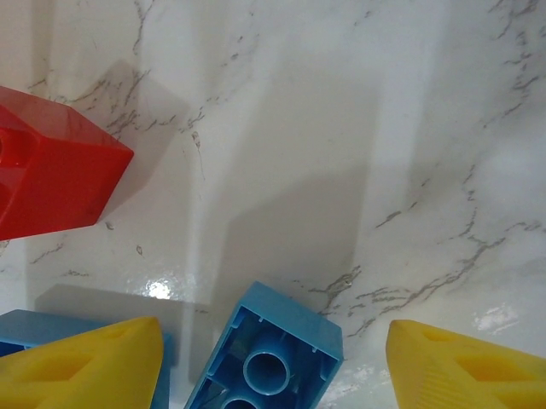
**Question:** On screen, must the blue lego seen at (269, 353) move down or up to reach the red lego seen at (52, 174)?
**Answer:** up

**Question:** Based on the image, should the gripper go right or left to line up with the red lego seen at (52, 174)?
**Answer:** left

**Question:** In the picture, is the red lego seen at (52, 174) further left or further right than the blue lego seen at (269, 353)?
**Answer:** left

